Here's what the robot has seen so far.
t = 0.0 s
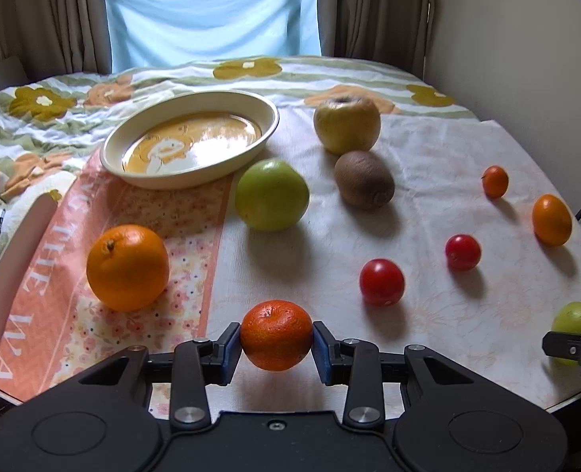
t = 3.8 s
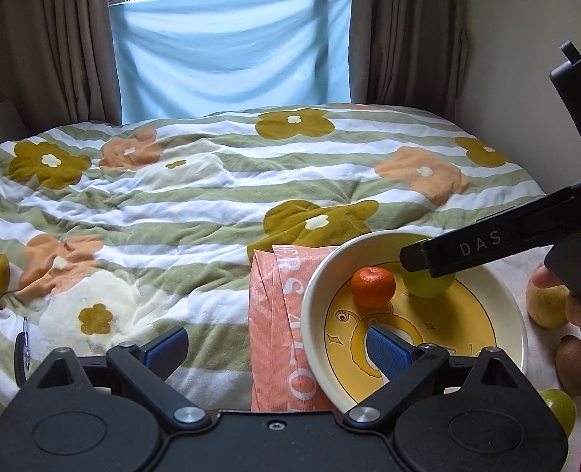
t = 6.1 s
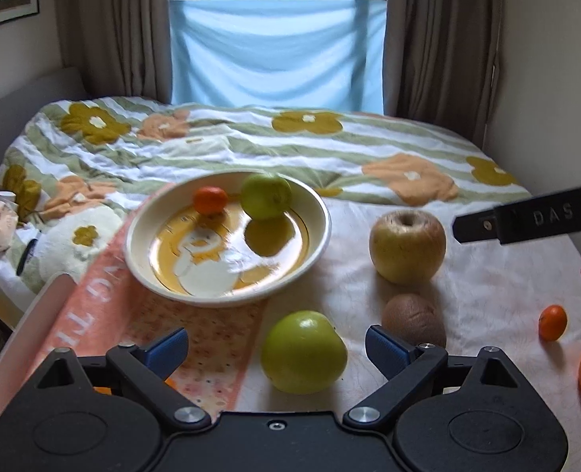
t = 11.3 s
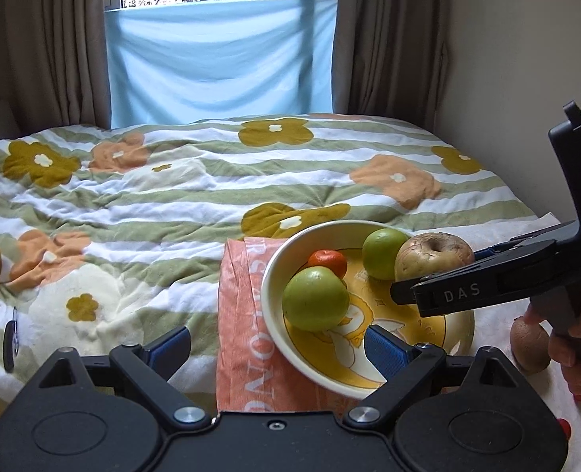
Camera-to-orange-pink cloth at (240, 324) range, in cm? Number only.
25.0
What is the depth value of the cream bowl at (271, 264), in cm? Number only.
27.4
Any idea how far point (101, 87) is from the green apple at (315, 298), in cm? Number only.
148.5
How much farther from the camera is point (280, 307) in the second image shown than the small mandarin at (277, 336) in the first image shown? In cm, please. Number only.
12.3
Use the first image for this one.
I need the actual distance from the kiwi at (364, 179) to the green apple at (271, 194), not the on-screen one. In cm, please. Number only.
8.4
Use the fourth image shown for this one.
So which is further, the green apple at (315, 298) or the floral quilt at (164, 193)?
floral quilt
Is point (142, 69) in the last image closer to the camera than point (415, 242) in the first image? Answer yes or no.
No.
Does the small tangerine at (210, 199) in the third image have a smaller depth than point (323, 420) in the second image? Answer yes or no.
No.
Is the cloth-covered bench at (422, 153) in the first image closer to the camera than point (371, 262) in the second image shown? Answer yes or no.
No.
